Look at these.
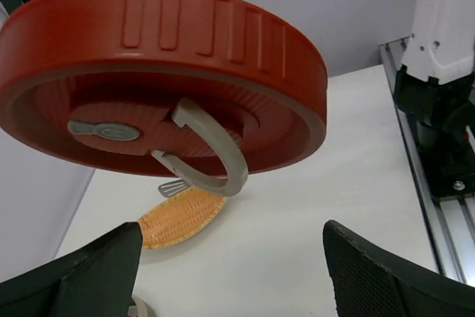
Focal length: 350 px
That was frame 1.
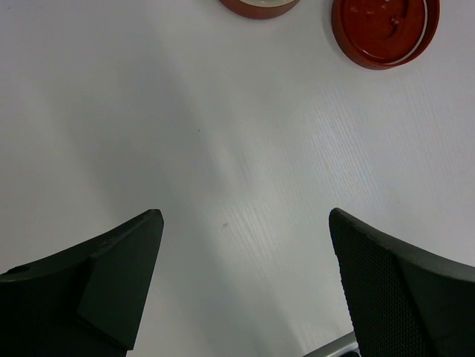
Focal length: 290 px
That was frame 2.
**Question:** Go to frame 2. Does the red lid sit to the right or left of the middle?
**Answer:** right

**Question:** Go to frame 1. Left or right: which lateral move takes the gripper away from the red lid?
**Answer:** right

